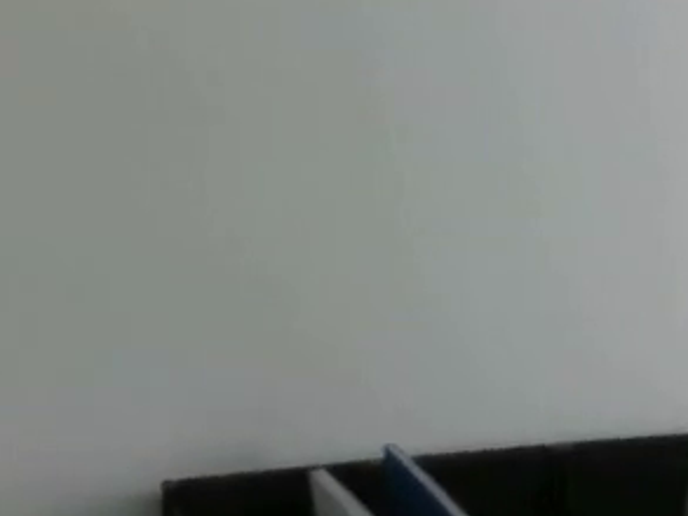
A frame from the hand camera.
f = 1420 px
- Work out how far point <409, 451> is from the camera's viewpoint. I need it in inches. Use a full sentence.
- From where the picture was taken, point <409, 451> is about 23.1 in away.
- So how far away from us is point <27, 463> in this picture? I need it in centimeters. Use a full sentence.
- Point <27, 463> has a depth from the camera of 53.2 cm.
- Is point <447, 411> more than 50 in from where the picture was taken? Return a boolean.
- false
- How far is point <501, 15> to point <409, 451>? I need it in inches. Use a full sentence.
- From point <501, 15> to point <409, 451> it is 7.1 in.
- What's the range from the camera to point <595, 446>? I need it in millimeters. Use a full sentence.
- Point <595, 446> is at a depth of 603 mm.
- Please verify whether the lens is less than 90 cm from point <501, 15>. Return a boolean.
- true
